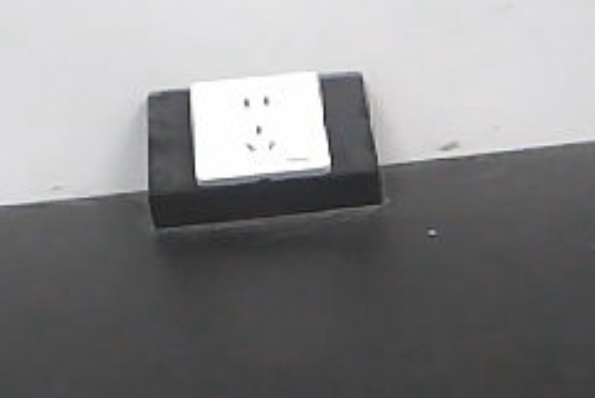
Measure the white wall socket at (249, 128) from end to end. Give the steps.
Actual size ≈ 8.2 cm
Edge pixels: (194, 134), (324, 122)
Apparent size = √((324 - 194)² + (134 - 122)²) = 131 px
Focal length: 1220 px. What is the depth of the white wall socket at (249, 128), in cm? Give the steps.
Distance from the camera = focal length · actual size / apparent size = 1220 · 8.2 / 131 = 76.4 cm
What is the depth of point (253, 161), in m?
0.752
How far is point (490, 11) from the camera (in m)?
0.845
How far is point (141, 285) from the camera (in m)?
0.634
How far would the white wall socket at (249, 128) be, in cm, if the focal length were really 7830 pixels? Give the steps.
Distance from the camera = focal length · actual size / apparent size = 7830 · 8.2 / 131 = 490.1 cm
